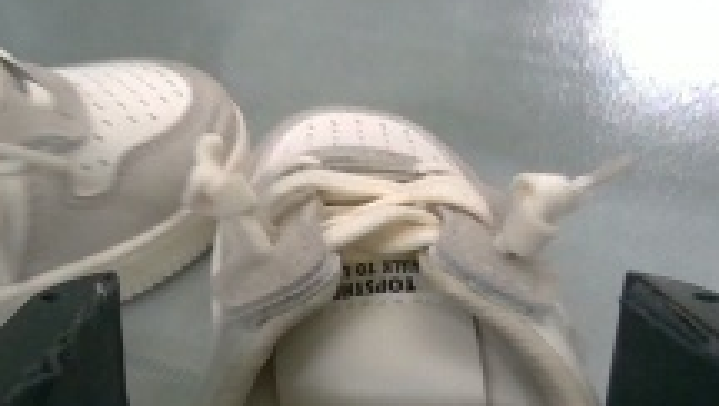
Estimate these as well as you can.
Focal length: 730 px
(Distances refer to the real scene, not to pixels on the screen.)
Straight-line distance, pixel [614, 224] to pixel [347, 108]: 89mm.
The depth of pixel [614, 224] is 205mm.
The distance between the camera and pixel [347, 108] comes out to 239mm.
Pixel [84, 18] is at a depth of 277mm.
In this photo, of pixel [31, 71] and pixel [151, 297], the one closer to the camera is pixel [31, 71].
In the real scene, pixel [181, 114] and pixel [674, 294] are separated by 125mm, point to point.
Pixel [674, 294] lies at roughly 93mm from the camera.
